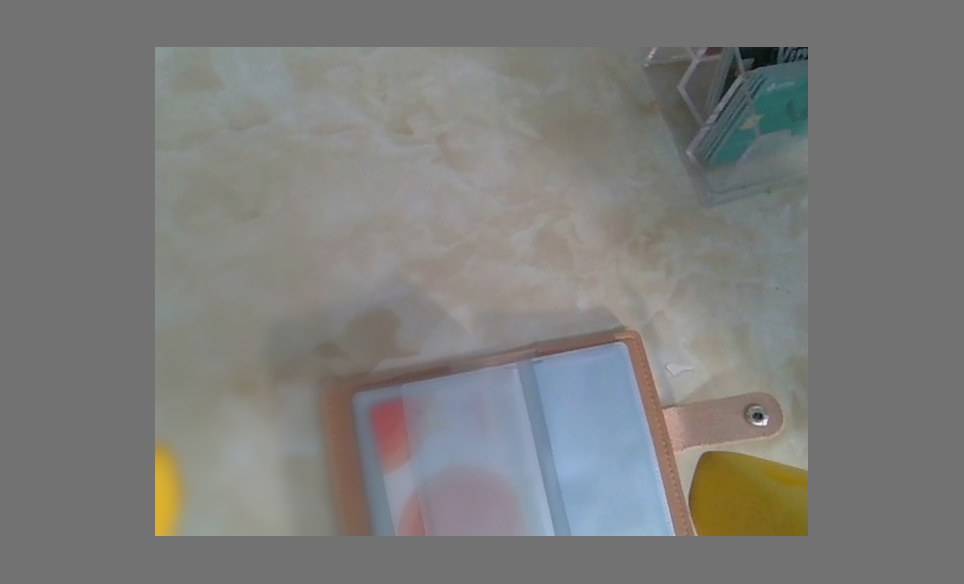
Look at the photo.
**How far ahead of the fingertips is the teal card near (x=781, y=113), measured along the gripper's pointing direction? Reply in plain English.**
Close to 223 millimetres.

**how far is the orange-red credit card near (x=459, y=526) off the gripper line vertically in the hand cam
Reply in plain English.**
Target offset 108 millimetres down.

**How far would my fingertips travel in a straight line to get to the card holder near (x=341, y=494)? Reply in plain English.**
Around 130 millimetres to the card holder near (x=341, y=494).

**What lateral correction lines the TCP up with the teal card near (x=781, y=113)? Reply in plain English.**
For the teal card near (x=781, y=113): 188 millimetres to the right.

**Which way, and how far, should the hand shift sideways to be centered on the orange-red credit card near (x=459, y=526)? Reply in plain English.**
10 millimetres to the right, approximately.

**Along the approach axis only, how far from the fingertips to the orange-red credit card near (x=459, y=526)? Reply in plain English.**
Approximately 77 millimetres.

